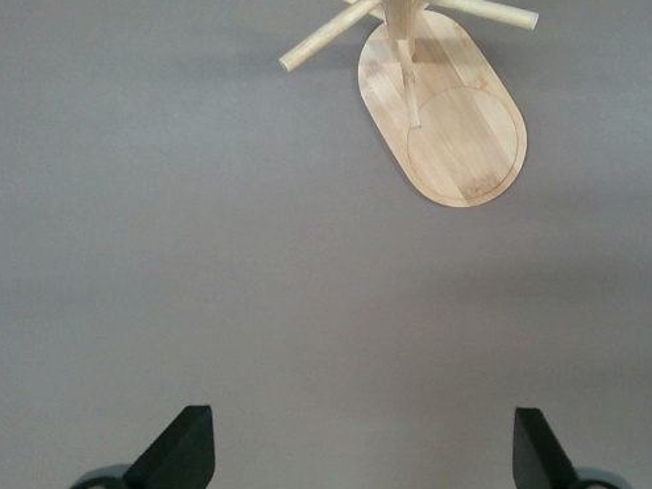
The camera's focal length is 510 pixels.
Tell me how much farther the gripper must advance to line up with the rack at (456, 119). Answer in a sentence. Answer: Along the tool axis, the rack at (456, 119) sits beyond the tool tip by 15.7 in.
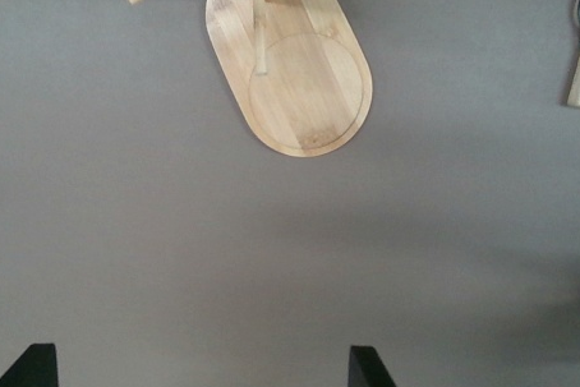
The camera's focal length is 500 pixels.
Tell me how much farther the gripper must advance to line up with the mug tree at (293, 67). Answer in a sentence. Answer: Along the tool axis, the mug tree at (293, 67) sits beyond the tool tip by 14.3 in.
